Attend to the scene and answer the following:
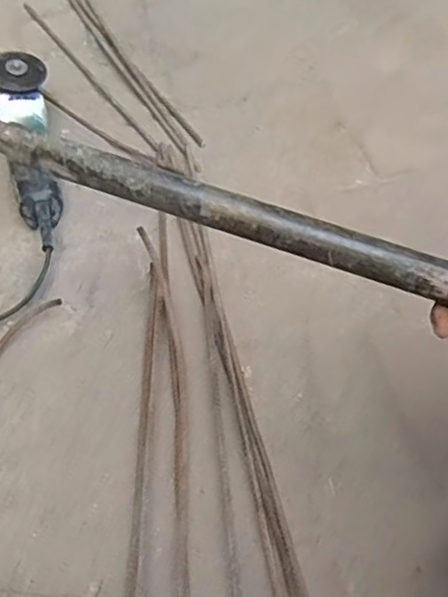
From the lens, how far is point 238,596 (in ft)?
1.751

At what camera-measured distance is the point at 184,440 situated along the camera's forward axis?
62.2cm

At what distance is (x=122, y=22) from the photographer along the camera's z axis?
108.1cm

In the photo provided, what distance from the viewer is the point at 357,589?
54.8 centimetres

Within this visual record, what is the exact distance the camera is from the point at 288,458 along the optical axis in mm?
622

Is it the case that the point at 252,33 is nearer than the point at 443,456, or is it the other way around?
the point at 443,456

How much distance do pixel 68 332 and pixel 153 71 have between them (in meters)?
0.485

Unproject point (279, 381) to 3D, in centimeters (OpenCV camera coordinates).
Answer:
(6.0, 9.6, 68.3)

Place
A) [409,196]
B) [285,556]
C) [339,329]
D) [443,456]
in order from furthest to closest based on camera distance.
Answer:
1. [409,196]
2. [339,329]
3. [443,456]
4. [285,556]

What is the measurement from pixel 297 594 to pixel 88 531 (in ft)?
0.701

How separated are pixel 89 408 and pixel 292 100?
1.876 ft

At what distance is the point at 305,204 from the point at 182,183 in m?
0.415

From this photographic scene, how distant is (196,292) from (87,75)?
47.0 centimetres

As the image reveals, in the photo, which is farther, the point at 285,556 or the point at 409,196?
the point at 409,196

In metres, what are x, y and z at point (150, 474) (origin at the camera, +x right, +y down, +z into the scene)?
(-0.075, 0.180, 0.592)

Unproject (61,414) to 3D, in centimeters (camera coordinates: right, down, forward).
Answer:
(-18.1, 13.0, 65.2)

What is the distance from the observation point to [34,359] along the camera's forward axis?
2.279ft

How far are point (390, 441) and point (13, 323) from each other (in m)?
0.458

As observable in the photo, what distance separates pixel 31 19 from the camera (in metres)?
1.088

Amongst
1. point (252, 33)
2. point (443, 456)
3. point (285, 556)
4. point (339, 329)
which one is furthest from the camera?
point (252, 33)

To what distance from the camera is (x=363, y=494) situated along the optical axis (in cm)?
60.5

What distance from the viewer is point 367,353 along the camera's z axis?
27.88 inches

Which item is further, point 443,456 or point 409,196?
point 409,196
